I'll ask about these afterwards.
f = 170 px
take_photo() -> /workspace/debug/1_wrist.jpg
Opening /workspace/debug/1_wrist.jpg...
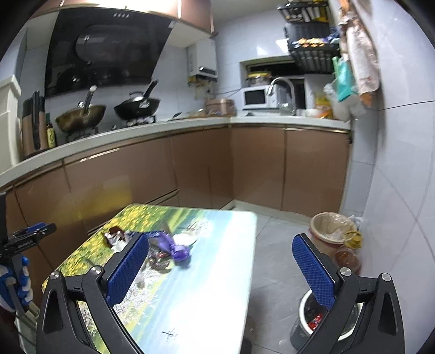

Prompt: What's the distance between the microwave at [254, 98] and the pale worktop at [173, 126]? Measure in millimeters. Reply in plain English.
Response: Measured in 3D, the distance from the microwave at [254, 98] to the pale worktop at [173, 126] is 1137 mm.

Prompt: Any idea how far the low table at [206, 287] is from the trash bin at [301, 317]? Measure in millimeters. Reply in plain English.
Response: Going straight from the low table at [206, 287] to the trash bin at [301, 317] covers 329 mm.

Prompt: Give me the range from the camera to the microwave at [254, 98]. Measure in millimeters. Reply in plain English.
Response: The image puts the microwave at [254, 98] at a depth of 1631 mm.

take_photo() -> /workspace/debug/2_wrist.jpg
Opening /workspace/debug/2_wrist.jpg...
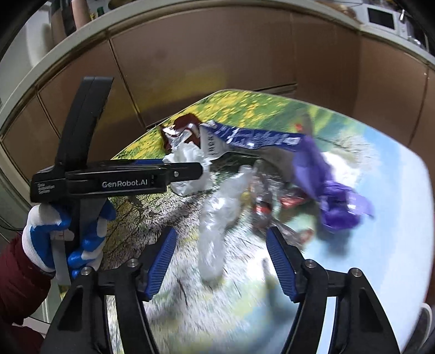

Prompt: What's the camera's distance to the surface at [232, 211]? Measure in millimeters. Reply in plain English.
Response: Relative to the camera, the surface at [232, 211] sits at a depth of 156 mm.

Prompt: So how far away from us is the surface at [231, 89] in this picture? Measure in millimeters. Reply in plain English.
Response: The surface at [231, 89] sits 460 mm from the camera.

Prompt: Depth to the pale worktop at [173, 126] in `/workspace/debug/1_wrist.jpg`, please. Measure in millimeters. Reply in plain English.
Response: The camera's distance to the pale worktop at [173, 126] in `/workspace/debug/1_wrist.jpg` comes out to 866 mm.

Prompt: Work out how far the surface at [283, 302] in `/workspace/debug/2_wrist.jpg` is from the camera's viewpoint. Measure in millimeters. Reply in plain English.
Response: The camera's distance to the surface at [283, 302] in `/workspace/debug/2_wrist.jpg` comes out to 104 mm.

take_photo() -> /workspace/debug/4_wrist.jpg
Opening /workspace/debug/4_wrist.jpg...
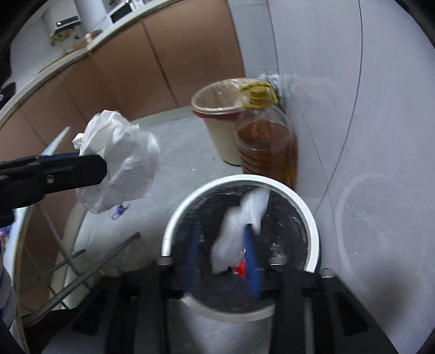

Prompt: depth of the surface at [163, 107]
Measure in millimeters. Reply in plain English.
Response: In this image, the depth of the surface at [163, 107] is roughly 1009 mm.

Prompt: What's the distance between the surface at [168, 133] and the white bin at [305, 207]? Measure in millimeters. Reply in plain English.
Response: The estimated distance from the white bin at [305, 207] to the surface at [168, 133] is 923 mm.

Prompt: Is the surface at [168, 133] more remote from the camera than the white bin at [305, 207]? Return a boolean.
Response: True

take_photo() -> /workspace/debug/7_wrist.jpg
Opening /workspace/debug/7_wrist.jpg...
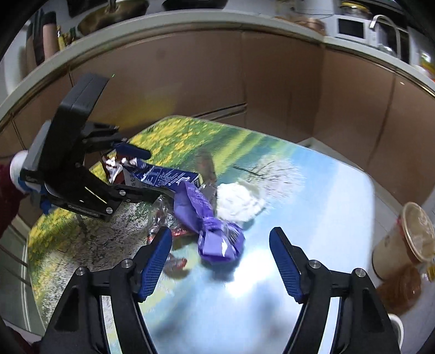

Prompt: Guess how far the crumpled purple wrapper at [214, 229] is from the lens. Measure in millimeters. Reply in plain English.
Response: From the lens, the crumpled purple wrapper at [214, 229] is about 156 mm away.

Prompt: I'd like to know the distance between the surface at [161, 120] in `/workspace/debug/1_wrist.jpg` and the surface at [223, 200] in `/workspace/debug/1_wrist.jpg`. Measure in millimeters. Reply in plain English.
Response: The vector from the surface at [161, 120] in `/workspace/debug/1_wrist.jpg` to the surface at [223, 200] in `/workspace/debug/1_wrist.jpg` has a length of 913 mm.

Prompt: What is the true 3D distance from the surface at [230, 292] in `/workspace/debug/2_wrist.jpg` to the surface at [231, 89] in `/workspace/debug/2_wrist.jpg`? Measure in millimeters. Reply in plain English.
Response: distance from the surface at [230, 292] in `/workspace/debug/2_wrist.jpg` to the surface at [231, 89] in `/workspace/debug/2_wrist.jpg` is roughly 494 mm

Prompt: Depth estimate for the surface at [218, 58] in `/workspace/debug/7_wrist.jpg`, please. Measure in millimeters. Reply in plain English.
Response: The distance from the camera to the surface at [218, 58] in `/workspace/debug/7_wrist.jpg` is 471 mm.

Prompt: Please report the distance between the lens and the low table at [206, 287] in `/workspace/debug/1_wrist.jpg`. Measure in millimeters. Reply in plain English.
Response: The low table at [206, 287] in `/workspace/debug/1_wrist.jpg` is at a depth of 317 mm.

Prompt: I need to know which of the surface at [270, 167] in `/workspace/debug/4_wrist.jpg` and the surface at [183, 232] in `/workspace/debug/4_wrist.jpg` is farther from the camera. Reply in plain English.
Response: Between the surface at [270, 167] in `/workspace/debug/4_wrist.jpg` and the surface at [183, 232] in `/workspace/debug/4_wrist.jpg`, the more distant from the lens is the surface at [270, 167] in `/workspace/debug/4_wrist.jpg`.

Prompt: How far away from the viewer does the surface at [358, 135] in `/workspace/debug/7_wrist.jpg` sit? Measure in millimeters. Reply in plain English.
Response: The estimated depth of the surface at [358, 135] in `/workspace/debug/7_wrist.jpg` from the camera is 706 mm.

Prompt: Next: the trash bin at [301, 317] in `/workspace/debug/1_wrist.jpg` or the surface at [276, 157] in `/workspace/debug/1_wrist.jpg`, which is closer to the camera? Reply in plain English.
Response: Between the surface at [276, 157] in `/workspace/debug/1_wrist.jpg` and the trash bin at [301, 317] in `/workspace/debug/1_wrist.jpg`, the nearer to the camera turns out to be the trash bin at [301, 317] in `/workspace/debug/1_wrist.jpg`.

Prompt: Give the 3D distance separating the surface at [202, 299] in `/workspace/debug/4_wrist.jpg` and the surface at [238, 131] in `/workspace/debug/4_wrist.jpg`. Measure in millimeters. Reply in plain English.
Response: The actual distance between the surface at [202, 299] in `/workspace/debug/4_wrist.jpg` and the surface at [238, 131] in `/workspace/debug/4_wrist.jpg` is close to 402 mm.

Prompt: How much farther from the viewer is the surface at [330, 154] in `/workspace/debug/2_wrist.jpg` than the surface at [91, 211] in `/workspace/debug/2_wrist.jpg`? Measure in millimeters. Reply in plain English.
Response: The difference in camera distance, the surface at [330, 154] in `/workspace/debug/2_wrist.jpg` minus the surface at [91, 211] in `/workspace/debug/2_wrist.jpg`, is 75 mm.

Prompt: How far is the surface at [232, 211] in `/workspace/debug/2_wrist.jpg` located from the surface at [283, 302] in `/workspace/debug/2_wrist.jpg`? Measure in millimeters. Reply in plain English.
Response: The surface at [232, 211] in `/workspace/debug/2_wrist.jpg` and the surface at [283, 302] in `/workspace/debug/2_wrist.jpg` sit about 96 mm from each other.

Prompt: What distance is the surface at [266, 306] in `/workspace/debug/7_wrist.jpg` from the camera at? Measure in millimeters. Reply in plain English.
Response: The camera sees the surface at [266, 306] in `/workspace/debug/7_wrist.jpg` at a depth of 129 mm.

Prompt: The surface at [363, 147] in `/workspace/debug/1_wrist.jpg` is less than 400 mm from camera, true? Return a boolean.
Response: False

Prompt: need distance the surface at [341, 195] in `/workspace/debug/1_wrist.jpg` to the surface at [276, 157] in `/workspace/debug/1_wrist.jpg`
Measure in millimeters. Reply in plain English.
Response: The 3D distance between the surface at [341, 195] in `/workspace/debug/1_wrist.jpg` and the surface at [276, 157] in `/workspace/debug/1_wrist.jpg` comes to 544 mm.

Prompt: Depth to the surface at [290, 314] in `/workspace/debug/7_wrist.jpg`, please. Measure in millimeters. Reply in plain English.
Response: The estimated depth of the surface at [290, 314] in `/workspace/debug/7_wrist.jpg` from the camera is 117 mm.

